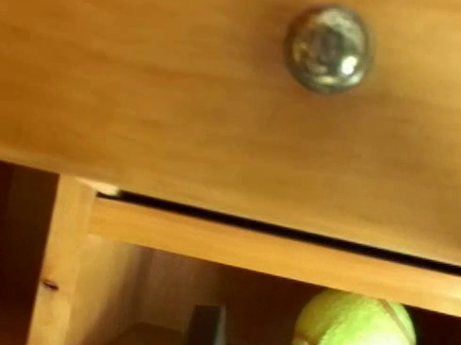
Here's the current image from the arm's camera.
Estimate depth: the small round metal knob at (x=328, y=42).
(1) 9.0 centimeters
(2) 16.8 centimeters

2

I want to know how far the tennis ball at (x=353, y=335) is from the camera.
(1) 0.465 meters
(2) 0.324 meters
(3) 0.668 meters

2

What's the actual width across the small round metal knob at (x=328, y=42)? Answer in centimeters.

2.1 centimeters

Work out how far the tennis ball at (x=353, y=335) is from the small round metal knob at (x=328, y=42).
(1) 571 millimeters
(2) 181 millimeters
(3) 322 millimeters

2

